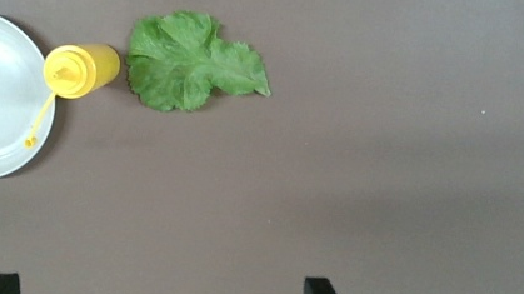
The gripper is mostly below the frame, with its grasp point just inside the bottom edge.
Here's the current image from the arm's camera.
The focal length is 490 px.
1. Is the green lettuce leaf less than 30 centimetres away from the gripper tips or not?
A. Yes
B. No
B.
